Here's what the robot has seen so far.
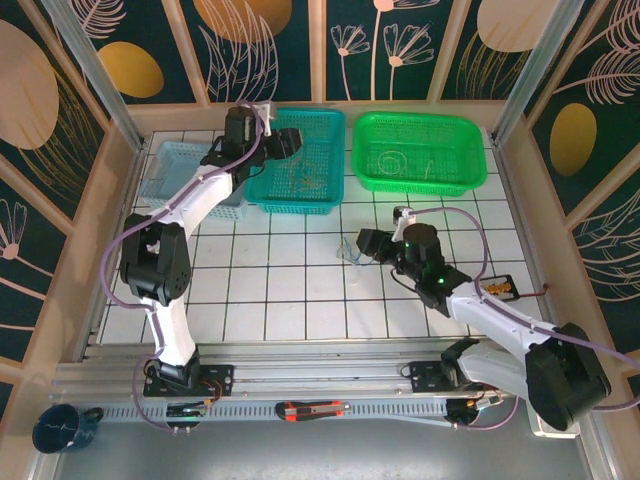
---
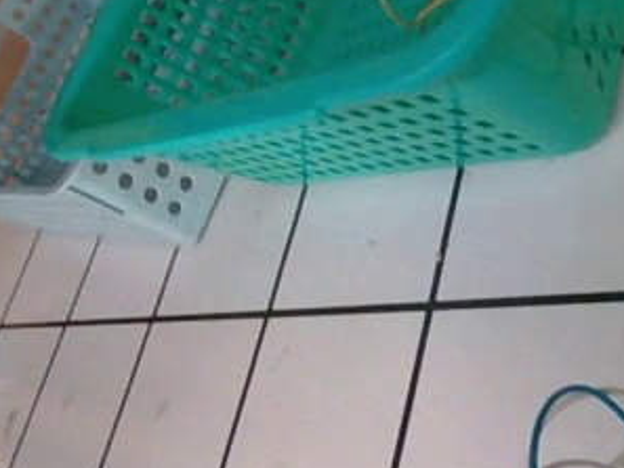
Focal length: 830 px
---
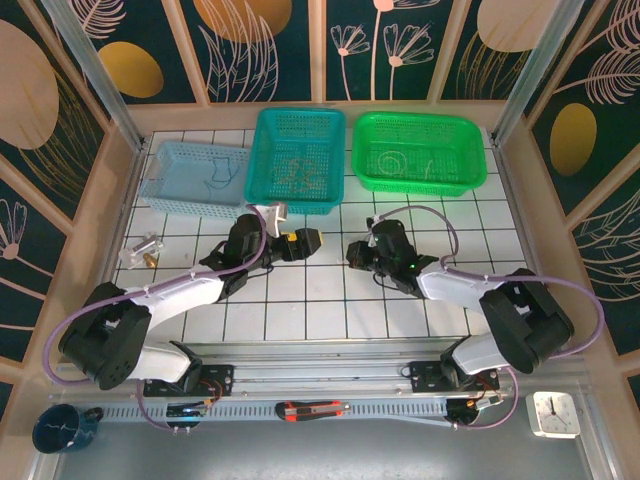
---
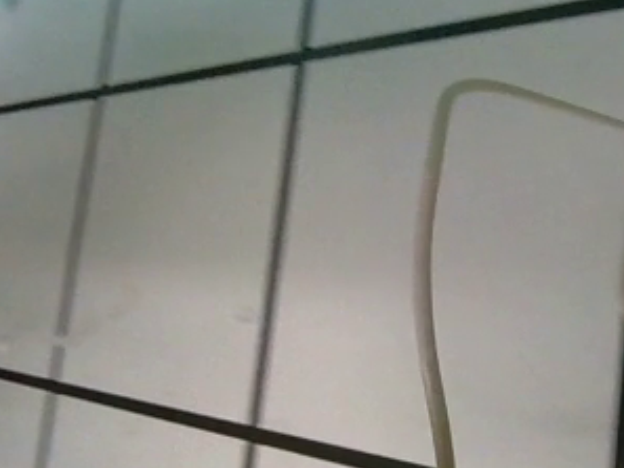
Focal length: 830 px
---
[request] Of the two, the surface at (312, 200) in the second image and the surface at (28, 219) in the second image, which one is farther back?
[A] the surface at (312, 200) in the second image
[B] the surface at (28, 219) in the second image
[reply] B
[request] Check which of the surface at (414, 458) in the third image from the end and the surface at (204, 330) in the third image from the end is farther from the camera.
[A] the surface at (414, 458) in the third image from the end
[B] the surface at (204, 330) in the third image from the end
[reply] B
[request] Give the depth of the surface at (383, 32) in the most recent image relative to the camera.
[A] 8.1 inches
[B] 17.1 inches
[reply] A
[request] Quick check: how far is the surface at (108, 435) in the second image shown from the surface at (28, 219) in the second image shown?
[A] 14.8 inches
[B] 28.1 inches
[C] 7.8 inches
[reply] C
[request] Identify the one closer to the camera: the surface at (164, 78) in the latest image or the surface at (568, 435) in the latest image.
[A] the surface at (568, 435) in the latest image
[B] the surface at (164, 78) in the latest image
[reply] A
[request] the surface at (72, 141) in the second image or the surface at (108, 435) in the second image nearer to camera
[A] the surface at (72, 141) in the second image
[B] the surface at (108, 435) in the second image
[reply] A
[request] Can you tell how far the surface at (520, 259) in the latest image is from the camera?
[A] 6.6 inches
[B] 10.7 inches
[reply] A
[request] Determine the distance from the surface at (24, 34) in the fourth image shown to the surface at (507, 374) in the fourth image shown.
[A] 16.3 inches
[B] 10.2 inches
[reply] B
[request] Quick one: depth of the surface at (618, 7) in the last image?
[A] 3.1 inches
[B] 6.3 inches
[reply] B
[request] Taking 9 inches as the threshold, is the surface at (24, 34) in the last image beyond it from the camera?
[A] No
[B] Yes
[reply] B
